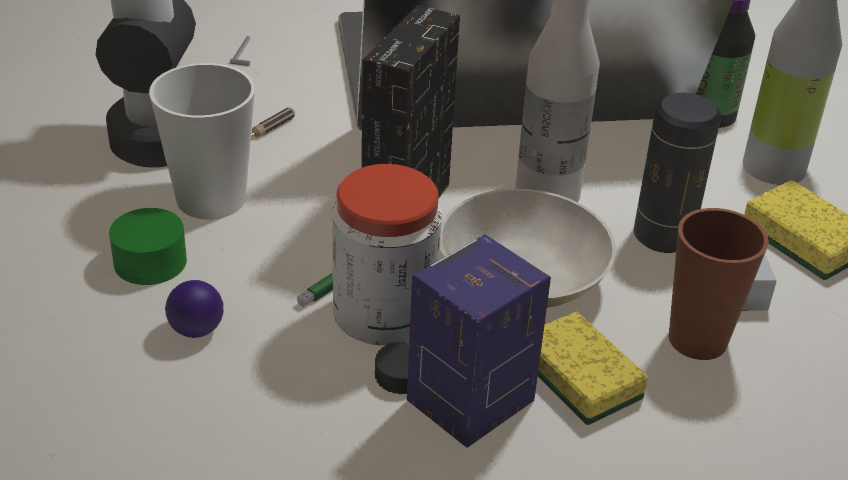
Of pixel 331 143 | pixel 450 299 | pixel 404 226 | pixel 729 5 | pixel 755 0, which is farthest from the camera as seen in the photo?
pixel 755 0

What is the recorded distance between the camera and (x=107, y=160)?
114.8 cm

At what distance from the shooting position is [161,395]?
91.5 cm

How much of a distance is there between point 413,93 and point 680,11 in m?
0.286

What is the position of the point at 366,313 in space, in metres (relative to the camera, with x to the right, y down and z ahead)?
(-0.044, 0.056, 0.941)

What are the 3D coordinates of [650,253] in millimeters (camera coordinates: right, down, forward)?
(196, 12, 1071)

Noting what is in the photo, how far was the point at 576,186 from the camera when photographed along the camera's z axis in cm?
110.7

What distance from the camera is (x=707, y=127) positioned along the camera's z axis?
3.254ft

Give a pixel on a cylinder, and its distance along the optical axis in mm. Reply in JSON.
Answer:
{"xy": [148, 246], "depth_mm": 997}

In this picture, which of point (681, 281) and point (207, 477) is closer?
point (207, 477)

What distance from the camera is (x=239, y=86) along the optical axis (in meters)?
1.069

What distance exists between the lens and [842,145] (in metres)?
1.218

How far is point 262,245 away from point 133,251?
0.380 ft

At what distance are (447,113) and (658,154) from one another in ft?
0.608

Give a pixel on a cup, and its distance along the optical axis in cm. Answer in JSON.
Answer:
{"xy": [712, 280], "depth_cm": 90.9}

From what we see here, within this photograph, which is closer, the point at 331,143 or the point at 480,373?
the point at 480,373

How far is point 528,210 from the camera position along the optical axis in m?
1.072

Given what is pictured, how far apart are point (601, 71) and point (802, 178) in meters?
0.214

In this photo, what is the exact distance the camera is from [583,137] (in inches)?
42.31
